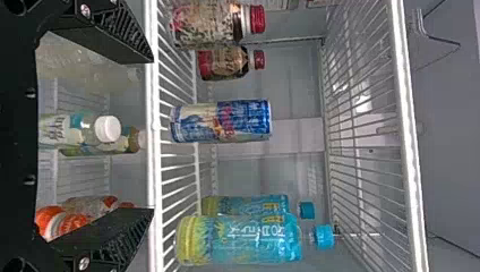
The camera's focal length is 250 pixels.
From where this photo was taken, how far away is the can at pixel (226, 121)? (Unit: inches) Roughly 12.3 inches
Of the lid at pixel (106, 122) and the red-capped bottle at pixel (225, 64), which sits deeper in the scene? The red-capped bottle
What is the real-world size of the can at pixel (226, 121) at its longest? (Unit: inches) Roughly 5.1 inches
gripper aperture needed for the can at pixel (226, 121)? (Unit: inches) Roughly 2.0 inches
